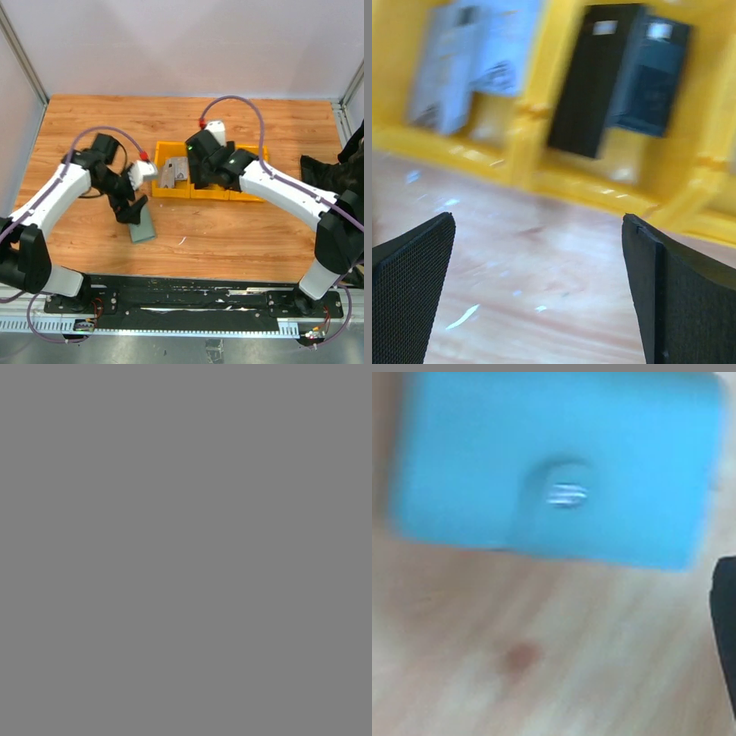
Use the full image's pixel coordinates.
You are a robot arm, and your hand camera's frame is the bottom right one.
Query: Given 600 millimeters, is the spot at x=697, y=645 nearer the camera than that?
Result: Yep
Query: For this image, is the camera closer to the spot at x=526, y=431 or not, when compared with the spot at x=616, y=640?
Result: Yep
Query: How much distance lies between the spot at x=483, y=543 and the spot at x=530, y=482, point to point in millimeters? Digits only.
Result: 27
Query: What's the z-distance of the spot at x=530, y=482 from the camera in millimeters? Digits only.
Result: 254
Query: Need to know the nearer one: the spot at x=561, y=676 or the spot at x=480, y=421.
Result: spot at x=480, y=421
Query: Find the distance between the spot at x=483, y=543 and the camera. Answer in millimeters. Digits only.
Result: 262
